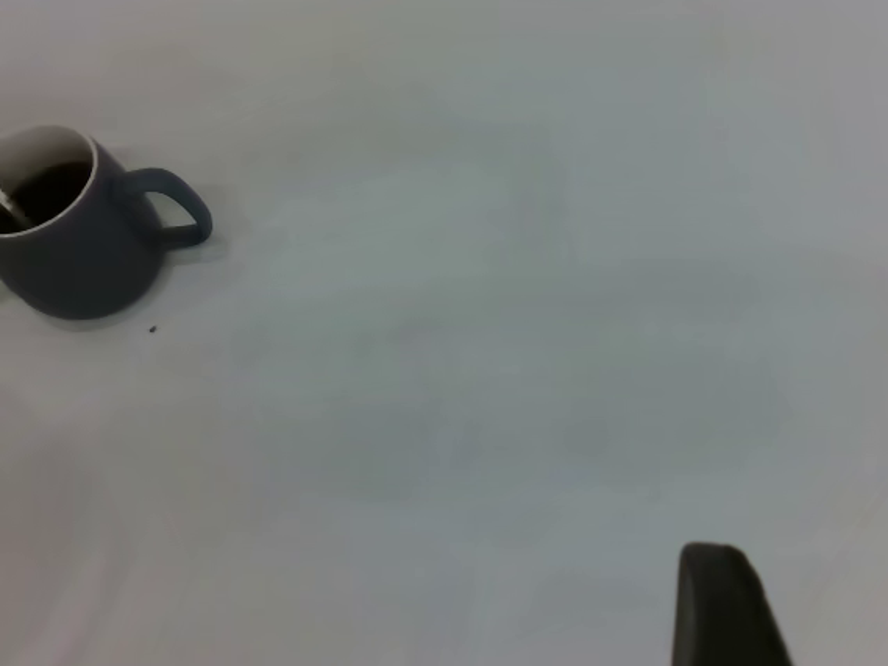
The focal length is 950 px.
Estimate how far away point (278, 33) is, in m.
0.67
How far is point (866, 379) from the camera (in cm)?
51.1
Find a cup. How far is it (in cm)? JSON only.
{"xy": [71, 247], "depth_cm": 51.2}
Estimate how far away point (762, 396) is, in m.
0.51
